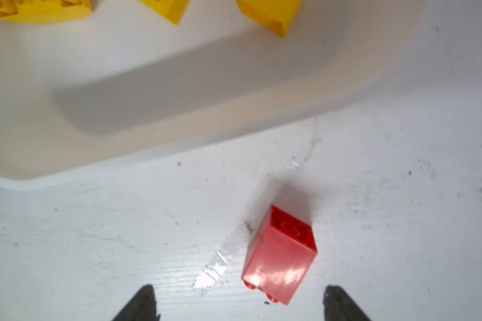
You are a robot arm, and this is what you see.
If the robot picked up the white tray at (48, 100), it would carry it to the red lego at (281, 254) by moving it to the right in the frame.
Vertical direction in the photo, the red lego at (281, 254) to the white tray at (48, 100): up.
